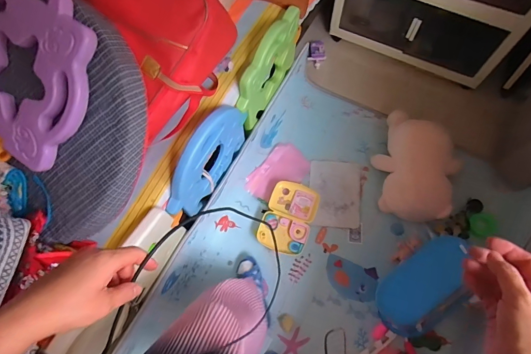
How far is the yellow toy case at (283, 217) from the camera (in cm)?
137.7
